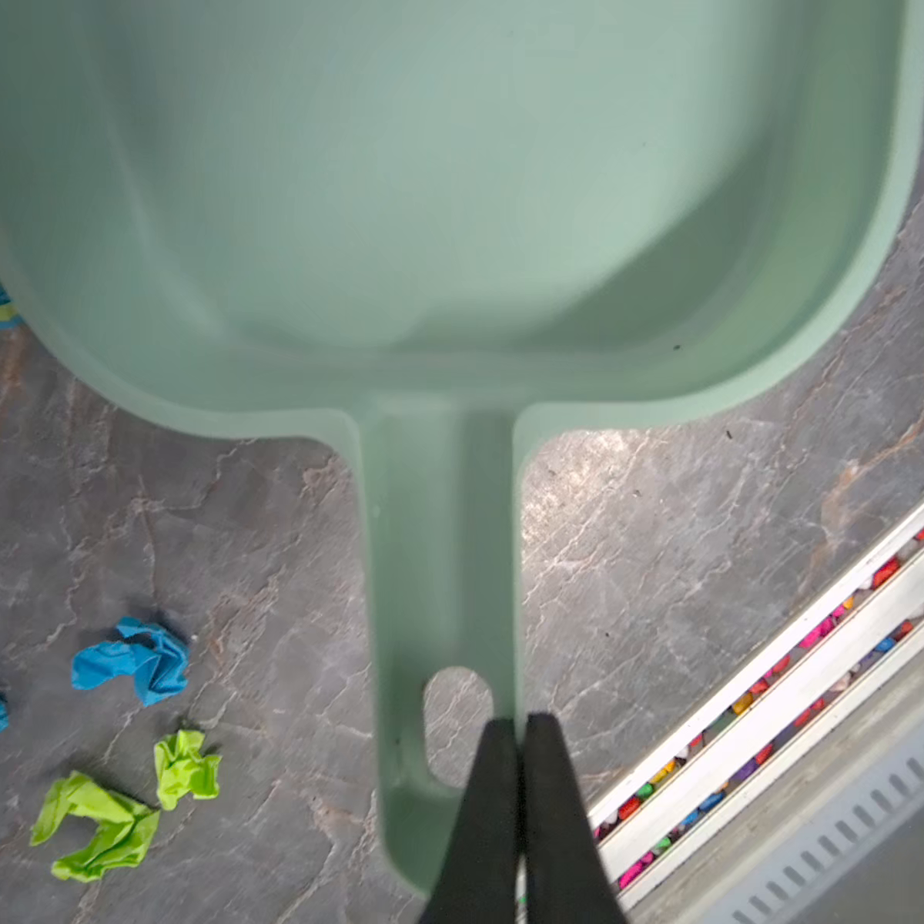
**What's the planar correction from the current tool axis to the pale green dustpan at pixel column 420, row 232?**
1.6 centimetres left, 7.8 centimetres up

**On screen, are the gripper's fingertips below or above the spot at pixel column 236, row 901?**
above

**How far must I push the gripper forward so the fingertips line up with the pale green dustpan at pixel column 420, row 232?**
5.0 centimetres

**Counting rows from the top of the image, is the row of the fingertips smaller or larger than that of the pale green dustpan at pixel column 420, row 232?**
larger

